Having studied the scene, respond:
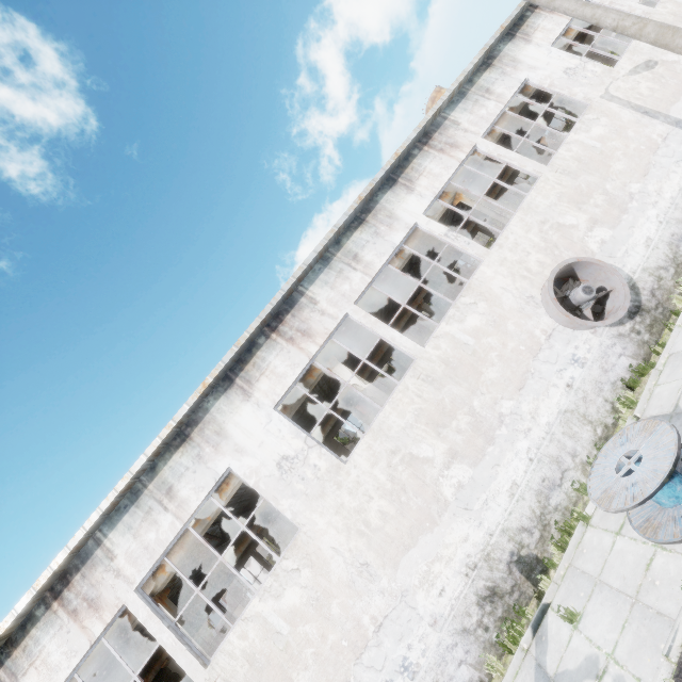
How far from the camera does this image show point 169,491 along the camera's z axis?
952 cm

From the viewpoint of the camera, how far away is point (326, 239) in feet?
37.0

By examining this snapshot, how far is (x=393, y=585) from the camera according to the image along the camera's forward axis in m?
8.45

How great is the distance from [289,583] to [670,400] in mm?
10162

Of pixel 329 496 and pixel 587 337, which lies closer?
pixel 329 496

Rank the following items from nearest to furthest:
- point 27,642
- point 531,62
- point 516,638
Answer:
point 516,638 → point 27,642 → point 531,62

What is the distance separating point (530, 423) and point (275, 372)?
7408 mm

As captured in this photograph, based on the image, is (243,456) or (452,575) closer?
(452,575)

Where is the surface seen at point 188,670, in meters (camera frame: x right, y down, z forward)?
(-3.68, 7.93, 8.20)

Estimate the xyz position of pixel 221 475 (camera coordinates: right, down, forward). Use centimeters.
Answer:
(-336, 378, 956)

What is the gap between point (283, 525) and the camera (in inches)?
1313

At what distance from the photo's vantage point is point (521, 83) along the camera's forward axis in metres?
13.4

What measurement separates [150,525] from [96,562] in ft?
5.28

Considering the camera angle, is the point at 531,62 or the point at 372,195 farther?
the point at 531,62

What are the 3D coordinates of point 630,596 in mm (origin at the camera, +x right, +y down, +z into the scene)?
(5057, 4461, 5961)

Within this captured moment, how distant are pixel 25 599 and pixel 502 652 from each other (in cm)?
1169

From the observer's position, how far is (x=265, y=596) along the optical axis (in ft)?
28.1

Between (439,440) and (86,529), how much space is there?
9.68 m

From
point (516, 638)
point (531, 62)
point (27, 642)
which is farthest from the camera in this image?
point (531, 62)

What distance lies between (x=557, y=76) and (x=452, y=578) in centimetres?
1796

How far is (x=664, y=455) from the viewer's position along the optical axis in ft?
19.4

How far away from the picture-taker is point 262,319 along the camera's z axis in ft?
34.5

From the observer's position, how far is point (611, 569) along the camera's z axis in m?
6.65
